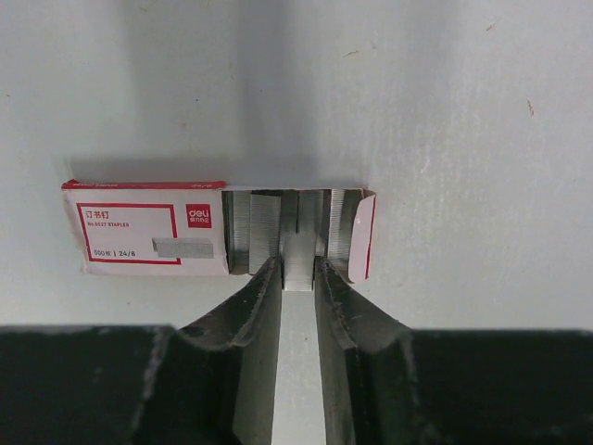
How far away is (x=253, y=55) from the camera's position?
0.426ft

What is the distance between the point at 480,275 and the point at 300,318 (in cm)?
8.1

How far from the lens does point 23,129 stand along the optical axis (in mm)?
145

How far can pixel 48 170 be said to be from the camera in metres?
0.150

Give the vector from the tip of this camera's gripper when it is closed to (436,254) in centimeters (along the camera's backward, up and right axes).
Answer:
(-0.3, 0.4, 5.9)

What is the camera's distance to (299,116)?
0.447 ft

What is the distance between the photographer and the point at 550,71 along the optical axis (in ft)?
0.407

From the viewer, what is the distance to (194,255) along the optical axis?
0.147m

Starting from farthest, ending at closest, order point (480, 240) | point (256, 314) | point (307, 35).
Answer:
point (480, 240) > point (307, 35) > point (256, 314)

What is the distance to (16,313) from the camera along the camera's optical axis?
6.98 inches

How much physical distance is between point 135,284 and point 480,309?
6.17 inches

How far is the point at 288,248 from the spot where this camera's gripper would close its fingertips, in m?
0.009

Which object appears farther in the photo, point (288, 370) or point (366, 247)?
point (288, 370)

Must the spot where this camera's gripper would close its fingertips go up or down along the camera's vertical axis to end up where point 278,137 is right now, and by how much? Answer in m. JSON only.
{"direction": "up", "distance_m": 0.050}

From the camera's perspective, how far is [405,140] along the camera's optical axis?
13.7 cm

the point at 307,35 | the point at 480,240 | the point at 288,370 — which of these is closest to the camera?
the point at 307,35

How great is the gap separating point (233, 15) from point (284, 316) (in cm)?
12.4

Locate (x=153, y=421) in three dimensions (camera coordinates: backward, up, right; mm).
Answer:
(-35, -19, -14)

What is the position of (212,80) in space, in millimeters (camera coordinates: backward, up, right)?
(-134, 54, -33)

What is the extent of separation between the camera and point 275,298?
12.7 centimetres

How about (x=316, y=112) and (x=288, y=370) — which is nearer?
(x=316, y=112)

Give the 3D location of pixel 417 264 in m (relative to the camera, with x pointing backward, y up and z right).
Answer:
(-0.154, -0.017, 0.050)

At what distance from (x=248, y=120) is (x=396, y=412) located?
0.118 meters

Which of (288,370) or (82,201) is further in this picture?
(288,370)

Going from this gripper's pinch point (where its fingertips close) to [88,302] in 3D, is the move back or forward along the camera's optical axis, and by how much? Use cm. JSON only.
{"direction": "forward", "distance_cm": 2.3}

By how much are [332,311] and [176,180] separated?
91 millimetres
